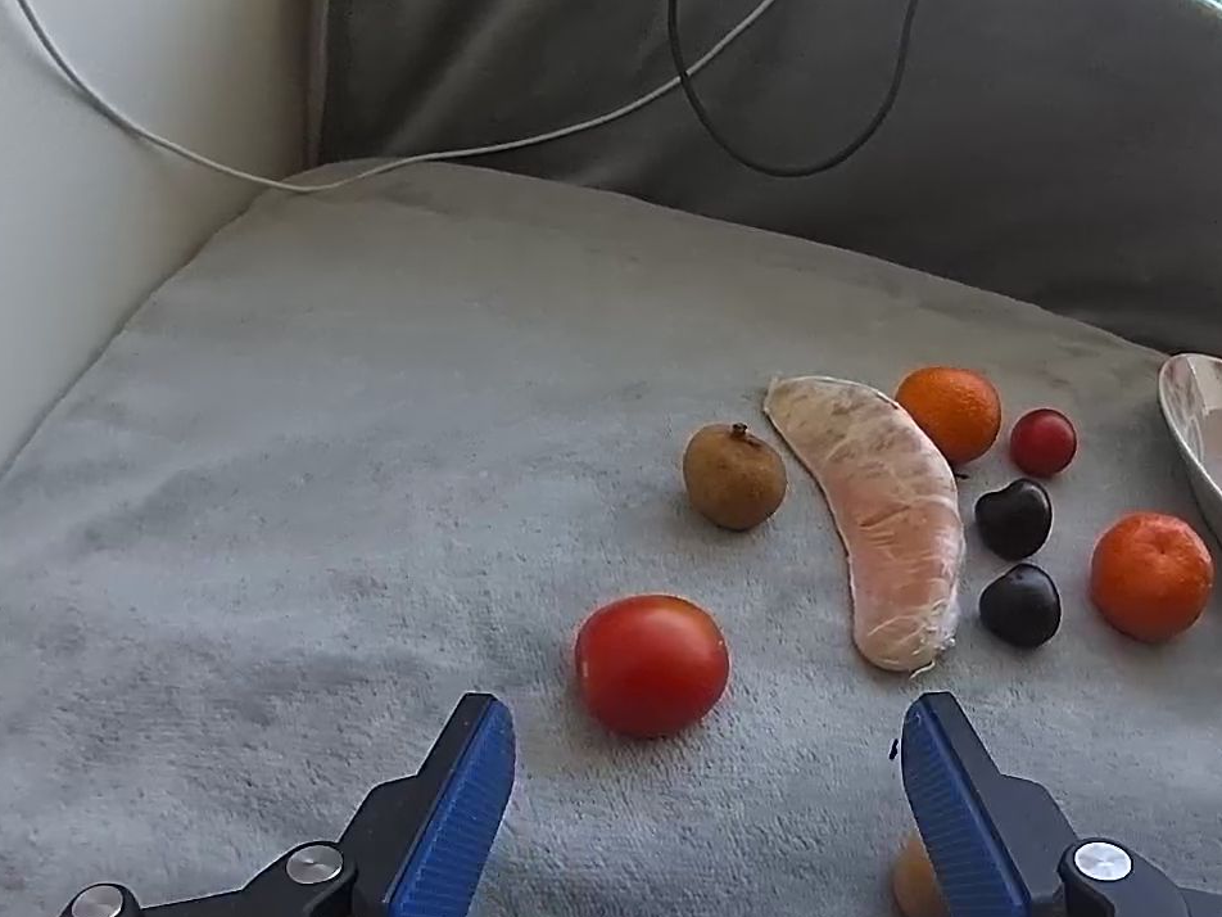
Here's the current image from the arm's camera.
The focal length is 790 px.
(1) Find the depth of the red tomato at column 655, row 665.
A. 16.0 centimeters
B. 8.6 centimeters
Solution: A
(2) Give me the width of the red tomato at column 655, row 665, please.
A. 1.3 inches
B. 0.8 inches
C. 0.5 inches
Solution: A
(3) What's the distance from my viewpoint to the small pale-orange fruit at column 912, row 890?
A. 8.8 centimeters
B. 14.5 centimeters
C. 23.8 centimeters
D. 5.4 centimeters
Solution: B
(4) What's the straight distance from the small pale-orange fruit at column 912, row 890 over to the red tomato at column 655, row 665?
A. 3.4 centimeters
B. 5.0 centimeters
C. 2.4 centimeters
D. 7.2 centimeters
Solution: D
